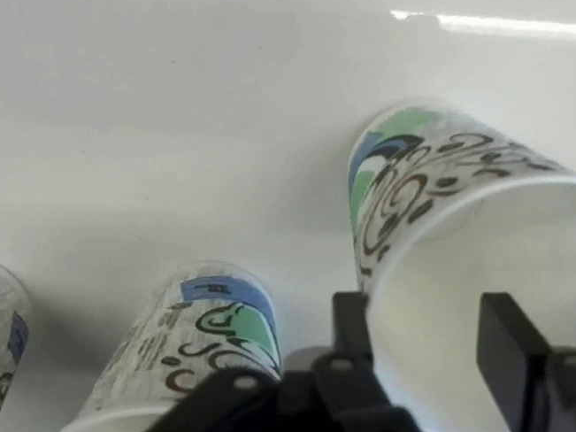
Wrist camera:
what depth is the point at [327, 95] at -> 264 millimetres
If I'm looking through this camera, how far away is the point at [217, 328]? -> 250 millimetres
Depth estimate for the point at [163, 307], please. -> 269 millimetres
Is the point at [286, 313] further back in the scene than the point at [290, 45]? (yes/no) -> yes
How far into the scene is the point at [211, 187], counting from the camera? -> 283 millimetres
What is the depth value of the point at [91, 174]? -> 282 millimetres
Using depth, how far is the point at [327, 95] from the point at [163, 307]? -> 110 millimetres
